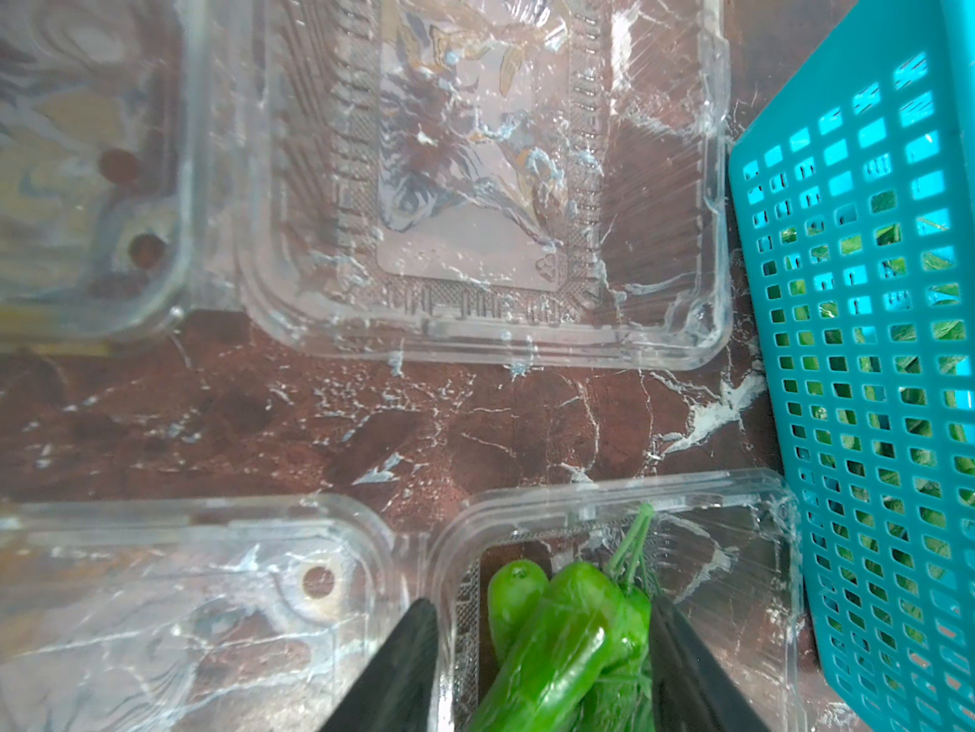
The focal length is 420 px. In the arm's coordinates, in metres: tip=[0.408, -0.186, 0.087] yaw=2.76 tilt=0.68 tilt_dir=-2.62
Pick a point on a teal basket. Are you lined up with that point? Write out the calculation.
Teal basket: at (937, 174)
Going straight down, the gripper lands at: (457, 530)
Gap right in the image ≈ 0.119 m
Gap up in the image ≈ 0.108 m
Image right, in the arm's axes = (cos(yaw), sin(yaw)) = (cos(2.76), sin(2.76)) = (-0.928, 0.372)
Image up, in the arm's axes = (-sin(yaw), cos(yaw)) = (-0.372, -0.928)
Move = gap right × image right + gap up × image up = 0.119 × (-0.928, 0.372) + 0.108 × (-0.372, -0.928) = (-0.151, -0.056) m
Goal = tip + move = (0.408, -0.186) + (-0.151, -0.056) = (0.257, -0.242) m
Distance to move = √((-0.151)² + (-0.056)²) = 0.161 m
Lined up (within 0.02 m)? 0.161 ≥ 0.02, so no
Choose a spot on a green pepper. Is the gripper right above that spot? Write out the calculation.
Green pepper: at (518, 585)
Going straight down, the gripper lands at: (457, 530)
Gap right in the image ≈ 0.020 m
Gap up in the image ≈ -0.018 m
Image right, in the arm's axes = (cos(yaw), sin(yaw)) = (cos(2.76), sin(2.76)) = (-0.928, 0.372)
Image up, in the arm's axes = (-sin(yaw), cos(yaw)) = (-0.372, -0.928)
Move = gap right × image right + gap up × image up = 0.020 × (-0.928, 0.372) + (-0.018) × (-0.372, -0.928) = (-0.012, 0.024) m
Goal = tip + move = (0.408, -0.186) + (-0.012, 0.024) = (0.396, -0.162) m
Distance to move = √((-0.012)² + 0.024²) = 0.027 m
Lined up (within 0.02 m)? 0.027 ≥ 0.02, so no
